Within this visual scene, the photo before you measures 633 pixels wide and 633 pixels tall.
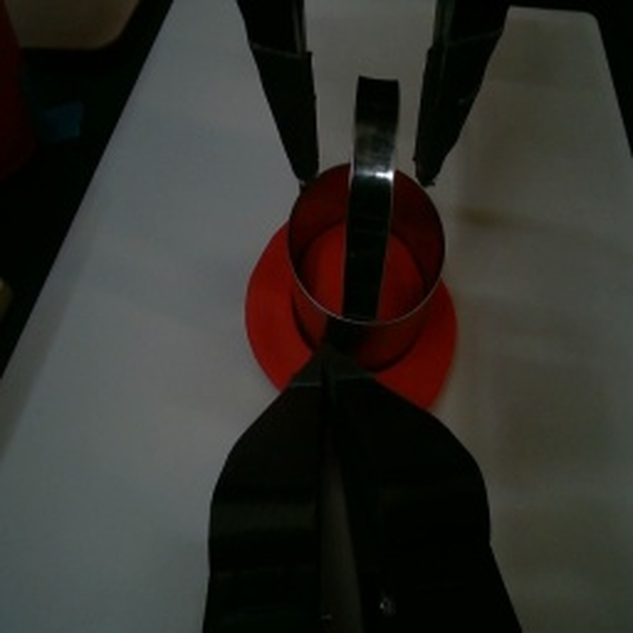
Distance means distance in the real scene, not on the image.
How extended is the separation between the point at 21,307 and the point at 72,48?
12.7cm

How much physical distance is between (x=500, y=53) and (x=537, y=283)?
0.367ft

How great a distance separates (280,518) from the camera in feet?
0.231

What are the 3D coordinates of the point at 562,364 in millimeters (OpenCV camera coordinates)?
(98, 14, 152)

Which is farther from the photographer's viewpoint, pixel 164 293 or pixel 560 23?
pixel 560 23

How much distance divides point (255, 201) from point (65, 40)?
14.8cm

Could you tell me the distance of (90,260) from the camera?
0.563 feet

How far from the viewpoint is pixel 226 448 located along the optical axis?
143 mm

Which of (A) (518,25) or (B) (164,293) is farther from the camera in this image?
(A) (518,25)

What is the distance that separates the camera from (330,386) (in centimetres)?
12.4

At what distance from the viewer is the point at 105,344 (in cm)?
15.8

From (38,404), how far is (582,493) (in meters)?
0.204

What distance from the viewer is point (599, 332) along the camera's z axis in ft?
0.513

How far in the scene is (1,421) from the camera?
147 millimetres

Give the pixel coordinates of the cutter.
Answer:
(367, 248)

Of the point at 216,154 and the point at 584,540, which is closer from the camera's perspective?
the point at 584,540

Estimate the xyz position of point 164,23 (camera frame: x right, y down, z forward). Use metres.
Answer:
(-0.090, -0.130, 0.226)

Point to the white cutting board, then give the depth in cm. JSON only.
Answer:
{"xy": [532, 199], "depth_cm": 18.0}

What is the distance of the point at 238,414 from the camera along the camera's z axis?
0.483ft

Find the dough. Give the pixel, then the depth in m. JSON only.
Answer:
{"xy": [426, 347], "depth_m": 0.141}
